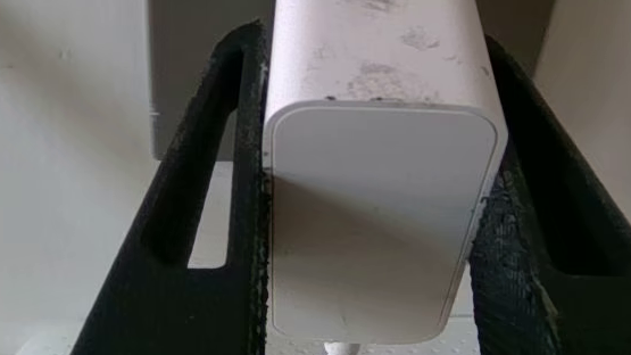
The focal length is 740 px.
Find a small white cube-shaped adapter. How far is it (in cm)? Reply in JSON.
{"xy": [382, 106], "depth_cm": 9.2}
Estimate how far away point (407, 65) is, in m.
0.097
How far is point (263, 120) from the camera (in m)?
0.104
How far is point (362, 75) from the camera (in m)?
0.095
